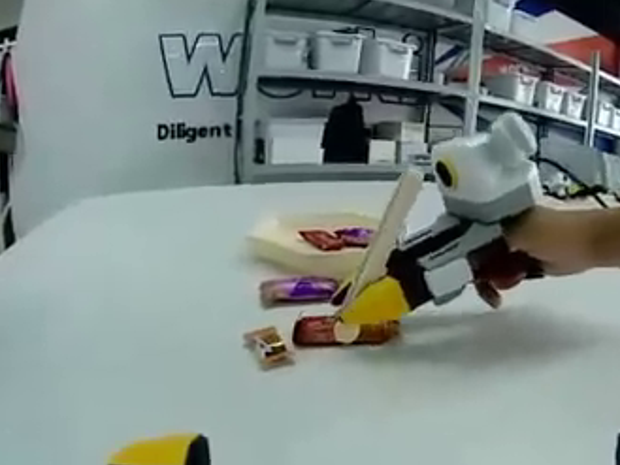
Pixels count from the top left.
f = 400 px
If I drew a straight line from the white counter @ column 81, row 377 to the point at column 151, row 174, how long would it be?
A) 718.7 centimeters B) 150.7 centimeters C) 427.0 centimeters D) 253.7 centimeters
D
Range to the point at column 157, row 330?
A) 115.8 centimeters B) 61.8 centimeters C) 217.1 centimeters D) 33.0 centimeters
D
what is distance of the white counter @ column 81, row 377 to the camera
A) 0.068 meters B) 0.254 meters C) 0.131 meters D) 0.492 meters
B
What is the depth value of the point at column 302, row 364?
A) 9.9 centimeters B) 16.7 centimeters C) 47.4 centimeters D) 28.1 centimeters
D
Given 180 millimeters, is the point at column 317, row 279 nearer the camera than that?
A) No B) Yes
A
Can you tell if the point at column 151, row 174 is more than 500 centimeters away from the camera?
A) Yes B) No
B
